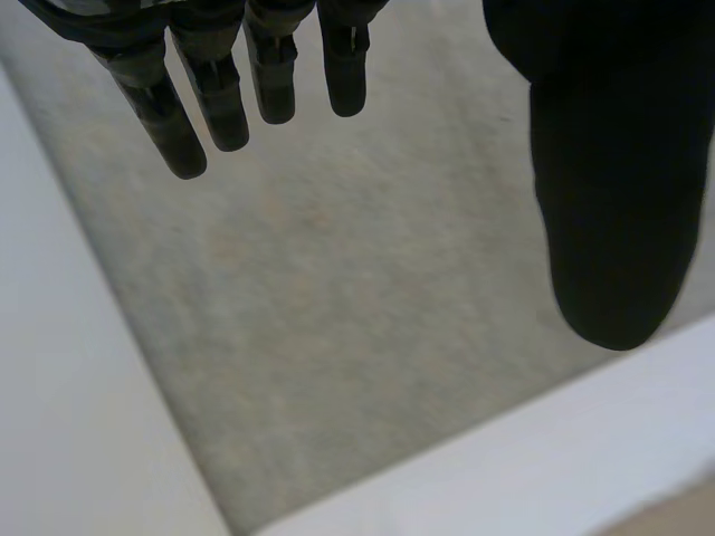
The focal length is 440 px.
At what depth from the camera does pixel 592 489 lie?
0.52 metres

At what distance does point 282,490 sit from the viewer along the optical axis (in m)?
0.68

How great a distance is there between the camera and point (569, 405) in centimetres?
65.4

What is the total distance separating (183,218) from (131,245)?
0.283ft

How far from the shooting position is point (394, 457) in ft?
2.26

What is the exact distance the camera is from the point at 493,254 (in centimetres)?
68.3

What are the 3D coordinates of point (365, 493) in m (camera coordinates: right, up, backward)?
(0.011, -0.333, -0.656)

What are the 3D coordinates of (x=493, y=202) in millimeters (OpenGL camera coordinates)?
(208, 107, -678)

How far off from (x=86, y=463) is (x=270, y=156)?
0.47m

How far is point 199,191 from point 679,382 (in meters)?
0.74

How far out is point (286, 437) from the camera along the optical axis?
0.68 metres

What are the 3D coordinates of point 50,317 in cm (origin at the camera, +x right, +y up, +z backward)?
(-39.2, -5.9, -55.4)

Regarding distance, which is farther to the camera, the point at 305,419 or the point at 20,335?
the point at 305,419

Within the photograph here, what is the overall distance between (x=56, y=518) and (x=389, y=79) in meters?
0.70

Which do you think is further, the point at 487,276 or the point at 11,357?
the point at 487,276

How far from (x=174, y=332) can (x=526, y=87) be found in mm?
654

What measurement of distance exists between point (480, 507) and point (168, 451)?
432 mm

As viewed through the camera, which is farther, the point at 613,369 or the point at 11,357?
the point at 613,369

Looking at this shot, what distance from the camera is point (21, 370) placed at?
1.666 ft

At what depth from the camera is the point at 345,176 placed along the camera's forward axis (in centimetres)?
65.9

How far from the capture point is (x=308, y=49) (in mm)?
644
